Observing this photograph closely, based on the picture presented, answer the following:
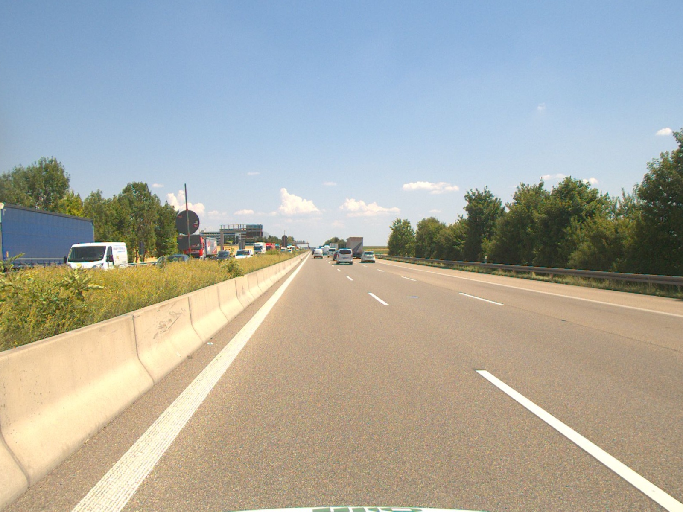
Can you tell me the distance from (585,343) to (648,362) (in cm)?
200

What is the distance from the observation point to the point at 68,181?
64.8 metres

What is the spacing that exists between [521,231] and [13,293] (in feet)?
165

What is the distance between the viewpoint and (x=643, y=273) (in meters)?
29.6

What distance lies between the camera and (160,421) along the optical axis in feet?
20.3

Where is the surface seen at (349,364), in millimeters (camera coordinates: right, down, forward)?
(113, 1428, 9536)

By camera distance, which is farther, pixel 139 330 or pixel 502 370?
pixel 502 370

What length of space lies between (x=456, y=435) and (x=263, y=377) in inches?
126

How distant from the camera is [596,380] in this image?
854 centimetres

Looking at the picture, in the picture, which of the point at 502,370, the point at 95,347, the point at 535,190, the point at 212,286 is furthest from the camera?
the point at 535,190

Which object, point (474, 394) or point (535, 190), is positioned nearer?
point (474, 394)

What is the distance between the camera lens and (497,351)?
11003mm

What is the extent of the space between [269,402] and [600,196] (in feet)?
149

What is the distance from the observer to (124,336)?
7387 millimetres

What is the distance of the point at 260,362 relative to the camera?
9591 millimetres

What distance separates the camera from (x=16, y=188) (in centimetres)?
5785

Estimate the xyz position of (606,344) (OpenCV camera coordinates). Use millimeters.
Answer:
(4568, 1454, 11958)

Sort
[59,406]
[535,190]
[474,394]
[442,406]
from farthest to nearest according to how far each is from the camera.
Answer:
[535,190], [474,394], [442,406], [59,406]

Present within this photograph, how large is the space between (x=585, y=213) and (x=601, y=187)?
2252mm

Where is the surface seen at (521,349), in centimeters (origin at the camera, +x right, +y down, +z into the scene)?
(291, 145, 1123)

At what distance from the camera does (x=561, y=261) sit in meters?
47.1

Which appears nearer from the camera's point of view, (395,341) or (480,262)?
(395,341)

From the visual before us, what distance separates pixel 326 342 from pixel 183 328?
2.59 meters
